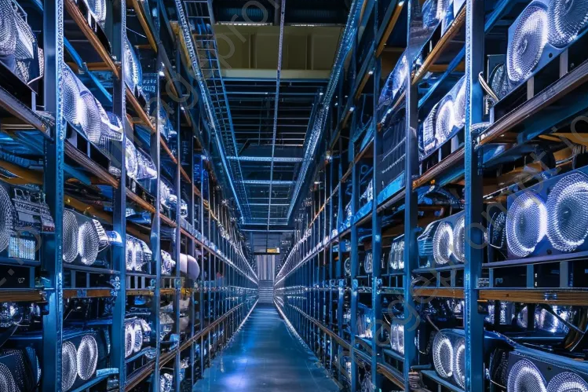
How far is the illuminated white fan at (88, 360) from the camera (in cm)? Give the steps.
Opposite edges: (87, 334), (87, 380)
Physical size ≈ 35.8 cm
Apparent size = 380 - 334 = 46 px
Focal length ≈ 460 px
Distance from the camera = focal length · physical size / apparent size = 460 · 35.8 / 46 = 358.0 cm
